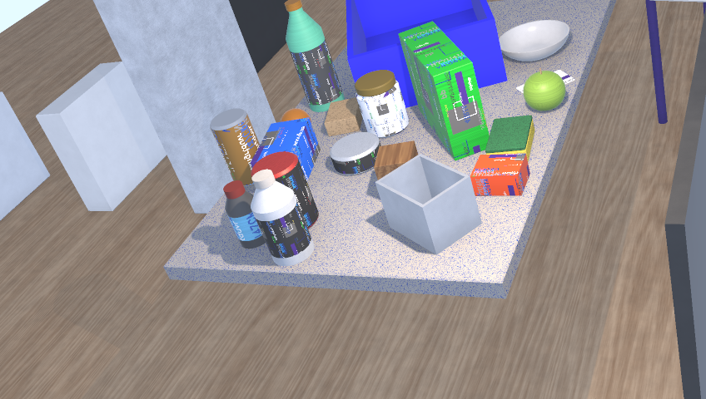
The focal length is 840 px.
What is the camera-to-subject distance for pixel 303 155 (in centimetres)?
139.4

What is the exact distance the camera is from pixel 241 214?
4.081ft

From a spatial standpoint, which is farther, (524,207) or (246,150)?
(246,150)

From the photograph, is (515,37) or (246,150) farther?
(515,37)

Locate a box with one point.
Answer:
[445, 90]

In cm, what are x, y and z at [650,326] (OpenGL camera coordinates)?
(71.5, -30.5, -201.7)

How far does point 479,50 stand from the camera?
145.4 cm

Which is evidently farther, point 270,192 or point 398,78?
point 398,78

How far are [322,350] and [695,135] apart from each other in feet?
4.760

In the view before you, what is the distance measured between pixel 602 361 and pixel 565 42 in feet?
2.683

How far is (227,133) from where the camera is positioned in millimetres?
1379

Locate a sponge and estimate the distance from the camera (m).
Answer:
(511, 135), 1.272 m

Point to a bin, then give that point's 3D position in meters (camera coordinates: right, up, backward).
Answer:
(436, 214), at (0.111, -0.020, -1.110)

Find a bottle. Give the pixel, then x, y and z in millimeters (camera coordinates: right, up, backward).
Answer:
(280, 220), at (-100, -30, -1170)

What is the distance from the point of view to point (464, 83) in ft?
4.112

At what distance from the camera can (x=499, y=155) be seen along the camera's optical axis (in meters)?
1.225

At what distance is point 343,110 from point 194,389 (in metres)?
1.126

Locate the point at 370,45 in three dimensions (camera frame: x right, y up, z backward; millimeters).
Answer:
(38, 329, -1789)

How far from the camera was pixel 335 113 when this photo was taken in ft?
4.953

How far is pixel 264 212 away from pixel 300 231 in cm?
6.5

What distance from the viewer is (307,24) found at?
1519 mm
